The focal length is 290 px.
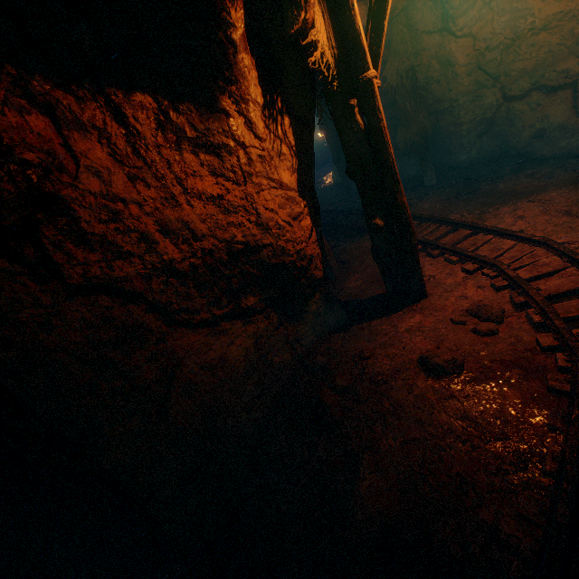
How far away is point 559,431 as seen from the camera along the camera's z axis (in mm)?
2410

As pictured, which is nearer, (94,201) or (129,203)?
(94,201)

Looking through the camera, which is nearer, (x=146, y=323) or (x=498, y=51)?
(x=146, y=323)

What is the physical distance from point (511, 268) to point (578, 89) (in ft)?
14.0

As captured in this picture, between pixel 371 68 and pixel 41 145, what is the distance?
2.96 metres

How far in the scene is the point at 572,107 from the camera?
551 cm

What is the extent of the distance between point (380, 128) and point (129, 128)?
250 centimetres

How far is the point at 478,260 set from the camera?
14.3 ft

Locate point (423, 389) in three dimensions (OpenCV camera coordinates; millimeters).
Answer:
(1454, 1082, 3133)

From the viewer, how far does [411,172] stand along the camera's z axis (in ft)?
28.2

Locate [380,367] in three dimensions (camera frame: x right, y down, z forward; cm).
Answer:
(112, 97, 357)

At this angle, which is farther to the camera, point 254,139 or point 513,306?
point 513,306

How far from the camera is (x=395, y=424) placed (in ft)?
9.71

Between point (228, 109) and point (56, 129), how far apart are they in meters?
1.32

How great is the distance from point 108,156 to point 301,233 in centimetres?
206

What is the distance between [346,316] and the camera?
15.5ft

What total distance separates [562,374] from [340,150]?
8.10m

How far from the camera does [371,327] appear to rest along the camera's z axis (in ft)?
14.6

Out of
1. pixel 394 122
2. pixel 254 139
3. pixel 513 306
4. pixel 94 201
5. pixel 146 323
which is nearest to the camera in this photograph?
pixel 94 201

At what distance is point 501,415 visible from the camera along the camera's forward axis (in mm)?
2703

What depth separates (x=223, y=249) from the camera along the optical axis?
2957mm

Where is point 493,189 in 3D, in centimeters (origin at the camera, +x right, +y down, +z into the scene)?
(440, -216, 624)

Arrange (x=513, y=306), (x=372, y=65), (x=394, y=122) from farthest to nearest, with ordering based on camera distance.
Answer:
(x=394, y=122) > (x=513, y=306) > (x=372, y=65)
